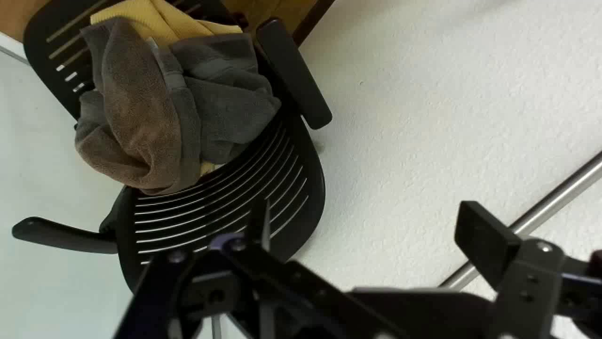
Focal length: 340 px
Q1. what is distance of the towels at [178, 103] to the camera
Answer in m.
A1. 0.667 meters or so.

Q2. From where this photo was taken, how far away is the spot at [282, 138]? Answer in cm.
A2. Estimated at 72.2 centimeters.

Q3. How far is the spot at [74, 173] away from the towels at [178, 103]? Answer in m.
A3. Looks like 1.042 meters.

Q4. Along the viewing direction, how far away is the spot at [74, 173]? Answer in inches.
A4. 56.2 inches or so.

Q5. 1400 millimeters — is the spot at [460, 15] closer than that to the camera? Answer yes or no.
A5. yes

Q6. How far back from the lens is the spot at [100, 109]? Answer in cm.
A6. Its depth is about 74.5 centimeters.

